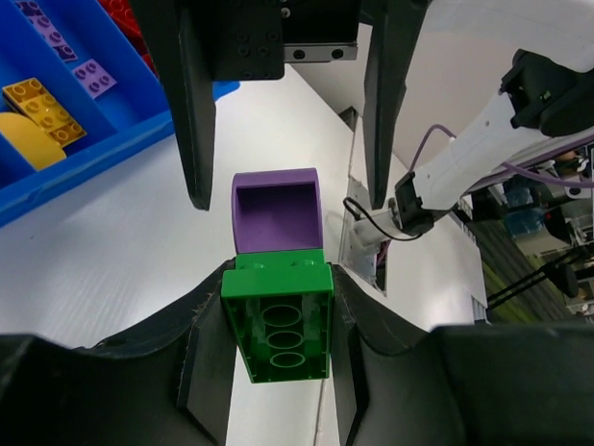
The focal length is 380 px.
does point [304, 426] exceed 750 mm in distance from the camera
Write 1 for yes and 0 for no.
0

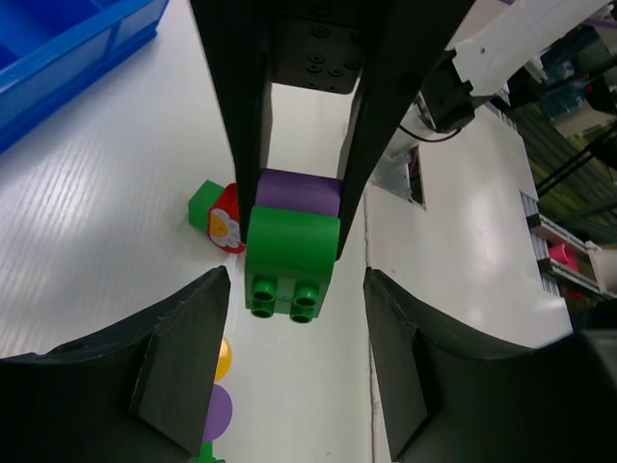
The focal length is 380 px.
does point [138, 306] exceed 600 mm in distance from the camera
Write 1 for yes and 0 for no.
0

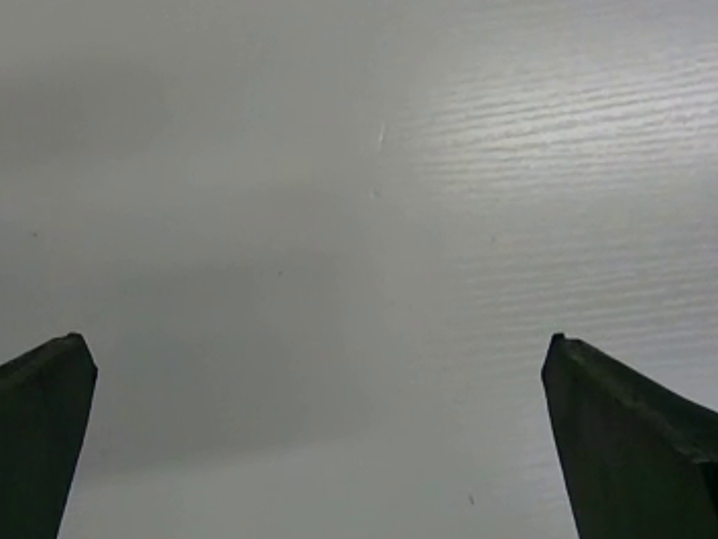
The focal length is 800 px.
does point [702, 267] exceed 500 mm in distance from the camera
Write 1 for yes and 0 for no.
0

